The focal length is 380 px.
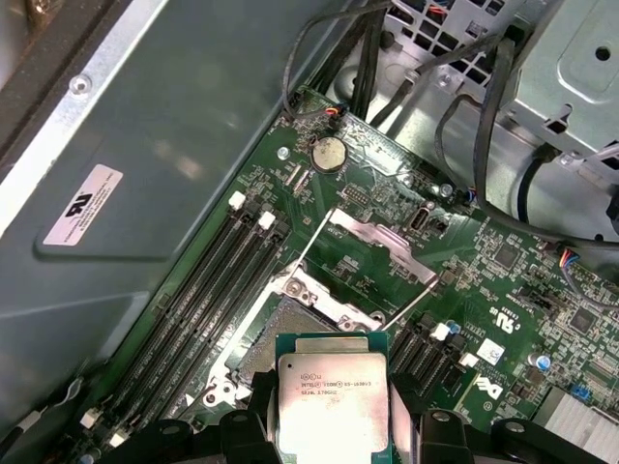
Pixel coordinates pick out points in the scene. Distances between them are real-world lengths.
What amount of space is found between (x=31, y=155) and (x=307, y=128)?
169 millimetres

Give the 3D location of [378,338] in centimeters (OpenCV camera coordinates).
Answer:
(2.8, 4.2, 15.7)

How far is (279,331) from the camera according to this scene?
22.6 centimetres

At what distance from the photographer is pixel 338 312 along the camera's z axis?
0.722ft

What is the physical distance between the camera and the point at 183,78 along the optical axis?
0.419ft

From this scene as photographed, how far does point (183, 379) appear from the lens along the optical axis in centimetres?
22.6

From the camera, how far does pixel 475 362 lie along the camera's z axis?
205 mm

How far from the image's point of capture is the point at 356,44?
0.830ft

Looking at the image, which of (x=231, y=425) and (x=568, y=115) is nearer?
(x=231, y=425)

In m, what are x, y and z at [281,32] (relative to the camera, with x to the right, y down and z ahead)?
(-0.013, -0.094, 0.175)

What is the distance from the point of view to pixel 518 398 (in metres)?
0.223

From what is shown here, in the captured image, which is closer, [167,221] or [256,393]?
[256,393]

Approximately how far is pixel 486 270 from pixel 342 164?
10.7cm

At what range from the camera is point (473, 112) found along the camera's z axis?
24.7 cm

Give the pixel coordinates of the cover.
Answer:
(397, 247)

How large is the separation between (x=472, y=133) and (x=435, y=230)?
0.072m

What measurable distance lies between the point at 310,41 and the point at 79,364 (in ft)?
0.731

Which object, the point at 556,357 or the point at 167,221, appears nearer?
the point at 167,221
